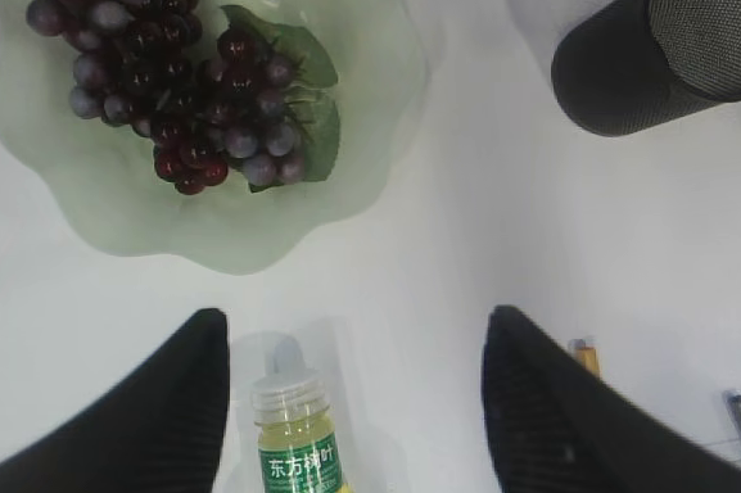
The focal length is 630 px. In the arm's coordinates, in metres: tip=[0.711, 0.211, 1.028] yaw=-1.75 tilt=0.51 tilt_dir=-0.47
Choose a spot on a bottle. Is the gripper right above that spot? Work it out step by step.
Bottle: pixel (303, 480)
Spot straight below the gripper: (280, 289)
Error right in the image ≈ 0.010 m
Error up in the image ≈ -0.091 m
Image right, in the arm's axes = (cos(yaw), sin(yaw)) = (cos(-1.75), sin(-1.75)) = (-0.178, -0.984)
Image up, in the arm's axes = (-sin(yaw), cos(yaw)) = (0.984, -0.178)
Move = error right · image right + error up · image up = 0.010 · (-0.178, -0.984) + (-0.091) · (0.984, -0.178) = (-0.091, 0.006) m
Target = tip + move = (0.711, 0.211) + (-0.091, 0.006) = (0.620, 0.217) m
Length of the move = √((-0.091)² + 0.006²) = 0.091 m
Lined up (within 0.02 m)? 0.091 ≥ 0.02, so no
